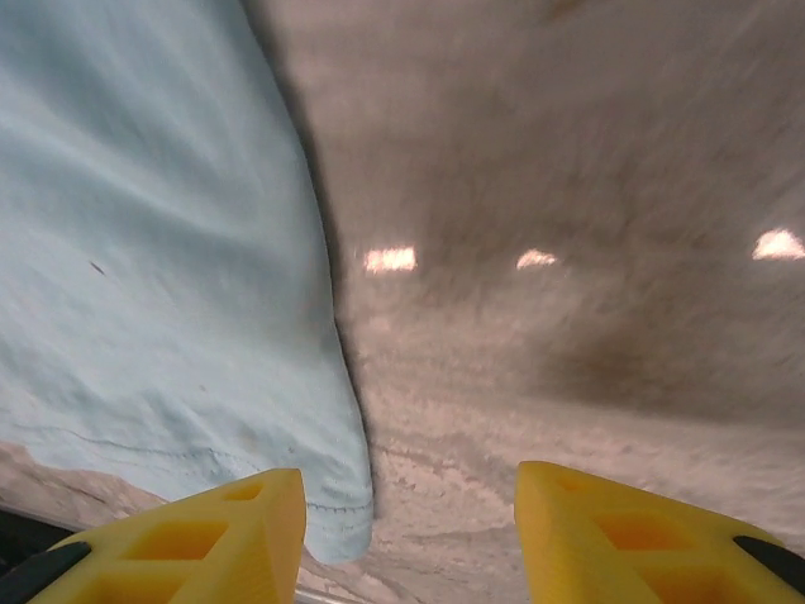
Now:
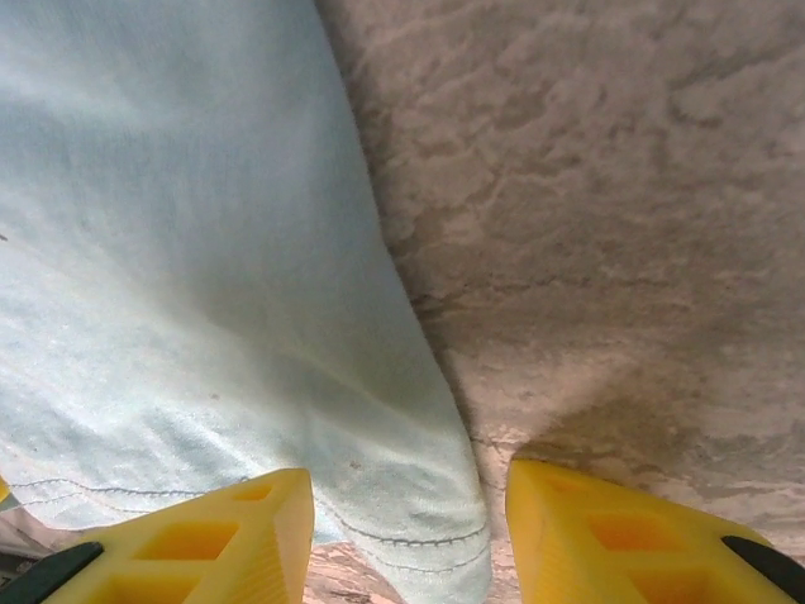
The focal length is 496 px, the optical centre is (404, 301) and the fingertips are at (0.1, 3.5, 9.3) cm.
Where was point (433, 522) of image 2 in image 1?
[335, 495]
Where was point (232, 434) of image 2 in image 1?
[207, 416]
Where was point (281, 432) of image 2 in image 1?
[244, 420]
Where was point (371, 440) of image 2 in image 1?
[304, 434]
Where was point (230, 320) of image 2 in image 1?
[233, 344]
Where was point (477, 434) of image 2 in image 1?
[376, 442]
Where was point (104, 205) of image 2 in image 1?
[174, 270]
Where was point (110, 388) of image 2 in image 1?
[126, 369]
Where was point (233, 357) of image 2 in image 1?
[225, 367]
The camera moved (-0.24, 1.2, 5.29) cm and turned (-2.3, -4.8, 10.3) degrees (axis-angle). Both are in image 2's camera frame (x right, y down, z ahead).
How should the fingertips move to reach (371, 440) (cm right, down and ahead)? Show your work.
Match in image 1: (304, 434)
Lens distortion: too large to triangulate
Depth by eye ~ 9.3 cm
Right of the camera = (x - centre x) * depth / focal length = (371 - 404) * 9.3 / 496 = -0.6 cm
Down from the camera = (y - centre y) * depth / focal length = (440 - 301) * 9.3 / 496 = 2.6 cm
Offset = (right, down, depth) - fingertips = (-0.6, 2.6, 9.3) - (0.1, 3.5, 9.3) = (-0.7, -0.9, 0.0) cm
Between the fingers? yes
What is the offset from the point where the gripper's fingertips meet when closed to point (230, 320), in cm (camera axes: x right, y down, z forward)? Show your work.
Match in image 1: (233, 344)
Lens distortion: small
With the camera's turn undone = (233, 344) rotated by (2.3, 4.8, -10.3) degrees = (287, 349)
Shift in x = 287 - 230 = 57 px
Pixels from centre = 287 - 404 = -117 px
Depth = (focal length * move right - pixels from centre * move ahead) / shift = (496 * (-0.24) - (-117) * 5.29) / 57 = (-119.04 - (-618.93)) / 57 = 499.89 / 57 = 8.8 cm
Right of the camera = (x - centre x) * depth / focal length = (230 - 404) * 8.8 / 496 = -3.1 cm
Down from the camera = (y - centre y) * depth / focal length = (320 - 301) * 8.8 / 496 = 0.3 cm
Offset = (right, down, depth) - fingertips = (-3.1, 0.3, 8.8) - (0.1, 3.5, 9.3) = (-3.2, -3.2, -0.5) cm
Between the fingers? no
